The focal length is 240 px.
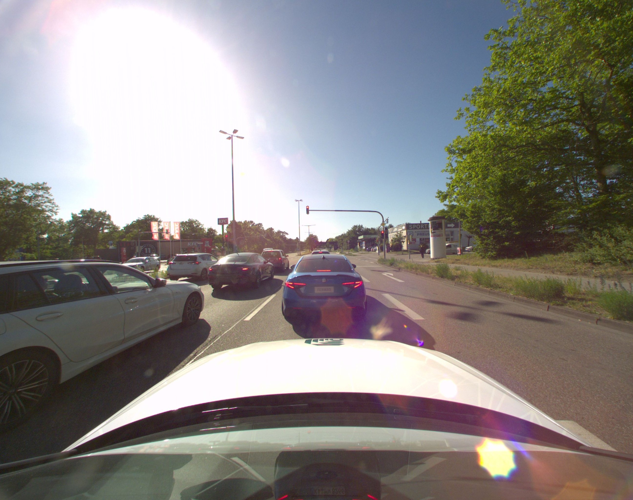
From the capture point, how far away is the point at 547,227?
40.9 ft

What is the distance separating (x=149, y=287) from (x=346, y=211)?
2220 centimetres

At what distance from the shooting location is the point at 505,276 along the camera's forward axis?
9.21 m

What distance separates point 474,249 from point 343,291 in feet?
50.2

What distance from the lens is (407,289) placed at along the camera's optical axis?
29.4ft

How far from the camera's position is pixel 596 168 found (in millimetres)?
11356

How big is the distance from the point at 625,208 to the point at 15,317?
58.3ft

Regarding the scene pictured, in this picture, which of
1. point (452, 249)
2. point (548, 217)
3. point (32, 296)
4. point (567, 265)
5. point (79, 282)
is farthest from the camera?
point (452, 249)

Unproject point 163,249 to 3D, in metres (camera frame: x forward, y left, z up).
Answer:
(69.04, 45.96, -0.19)

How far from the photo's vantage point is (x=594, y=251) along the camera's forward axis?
935 centimetres

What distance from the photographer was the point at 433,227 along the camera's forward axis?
73.3ft

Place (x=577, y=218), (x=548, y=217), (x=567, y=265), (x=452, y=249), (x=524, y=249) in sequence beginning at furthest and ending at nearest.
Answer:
(x=452, y=249) > (x=524, y=249) > (x=548, y=217) > (x=577, y=218) > (x=567, y=265)

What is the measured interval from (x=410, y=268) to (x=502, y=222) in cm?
575

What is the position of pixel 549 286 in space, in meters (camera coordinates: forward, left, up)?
(6.20, -5.98, -0.98)

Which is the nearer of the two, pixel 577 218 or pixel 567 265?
pixel 567 265

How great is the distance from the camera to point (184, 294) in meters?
4.64

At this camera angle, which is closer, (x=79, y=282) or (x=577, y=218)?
(x=79, y=282)

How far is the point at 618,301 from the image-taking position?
4.52 m

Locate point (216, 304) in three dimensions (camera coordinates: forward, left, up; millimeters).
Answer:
(6762, 2979, -1585)

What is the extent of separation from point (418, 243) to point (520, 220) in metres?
43.4

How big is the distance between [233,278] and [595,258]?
536 inches

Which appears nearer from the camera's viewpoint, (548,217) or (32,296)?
(32,296)

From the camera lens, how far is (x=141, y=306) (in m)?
3.54
